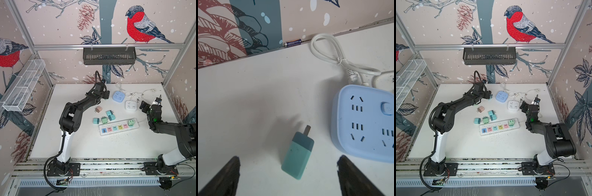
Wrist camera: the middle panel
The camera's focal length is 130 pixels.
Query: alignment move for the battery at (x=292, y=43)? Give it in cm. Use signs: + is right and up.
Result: [1.4, 4.4]
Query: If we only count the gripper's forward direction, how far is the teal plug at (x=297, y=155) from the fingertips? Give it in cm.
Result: 4.0
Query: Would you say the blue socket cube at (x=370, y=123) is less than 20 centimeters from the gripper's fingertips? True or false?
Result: True
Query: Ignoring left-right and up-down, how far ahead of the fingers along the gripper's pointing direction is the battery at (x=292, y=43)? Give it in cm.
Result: 26.2
